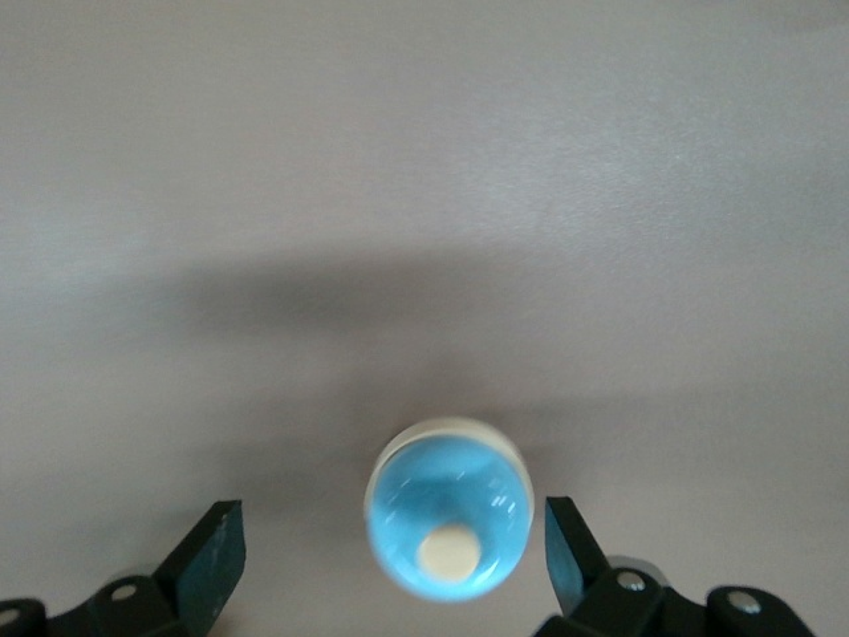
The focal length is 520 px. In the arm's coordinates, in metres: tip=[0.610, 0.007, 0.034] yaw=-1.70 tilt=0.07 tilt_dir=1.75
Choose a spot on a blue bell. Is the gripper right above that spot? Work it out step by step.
Blue bell: at (450, 511)
Going straight down, the gripper lands at: (397, 491)
Error right in the image ≈ 0.018 m
Error up in the image ≈ -0.005 m
Image right, in the arm's axes = (cos(yaw), sin(yaw)) = (cos(-1.70), sin(-1.70)) = (-0.129, -0.992)
Image up, in the arm's axes = (-sin(yaw), cos(yaw)) = (0.992, -0.129)
Move = error right × image right + error up × image up = 0.018 × (-0.129, -0.992) + (-0.005) × (0.992, -0.129) = (-0.007, -0.017) m
Goal = tip + move = (0.610, 0.007) + (-0.007, -0.017) = (0.603, -0.010) m
Length of the move = √((-0.007)² + (-0.017)²) = 0.018 m
Lined up (within 0.02 m)? 0.018 < 0.02, so yes
